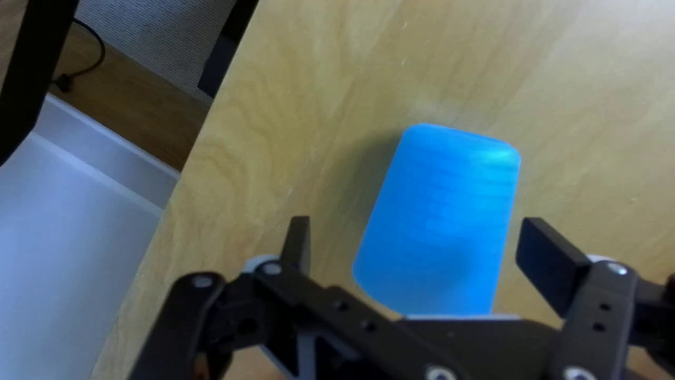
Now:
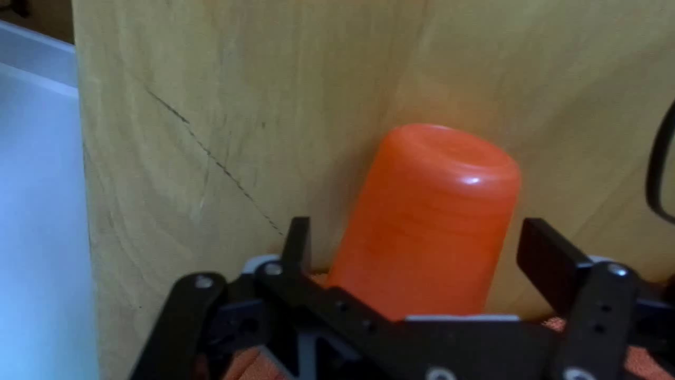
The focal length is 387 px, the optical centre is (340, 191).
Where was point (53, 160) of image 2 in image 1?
[49, 231]
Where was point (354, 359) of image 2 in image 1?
on the gripper
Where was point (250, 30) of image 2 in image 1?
hidden
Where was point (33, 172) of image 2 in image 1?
[28, 240]
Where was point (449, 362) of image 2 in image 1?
on the gripper
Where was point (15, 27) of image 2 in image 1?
[54, 100]
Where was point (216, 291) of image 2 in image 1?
on the gripper
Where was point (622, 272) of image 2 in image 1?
on the gripper
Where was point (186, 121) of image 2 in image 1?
hidden
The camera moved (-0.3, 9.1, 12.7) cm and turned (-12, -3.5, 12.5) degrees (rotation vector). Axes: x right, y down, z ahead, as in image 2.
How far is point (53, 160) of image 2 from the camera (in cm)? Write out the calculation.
In image 1: (49, 231)
Lens distortion: small
Corrected for the turn = (49, 231) rotated by (12, 3.5, -12.5) degrees = (94, 207)
Shift in y = 207 - 160 = 47 px
Pixels from centre = 207 - 191 = 16 px
Depth = (focal length · move down - pixels from centre · move ahead) / shift = (387 · 9.1 - 16 · 12.7) / 47 = (3521.7 - 203.2) / 47 = 3318.5 / 47 = 70.6 cm
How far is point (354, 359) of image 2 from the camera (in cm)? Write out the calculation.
In image 1: it moves with the camera, so can't triangulate
Depth by eye ≈ 7.9 cm
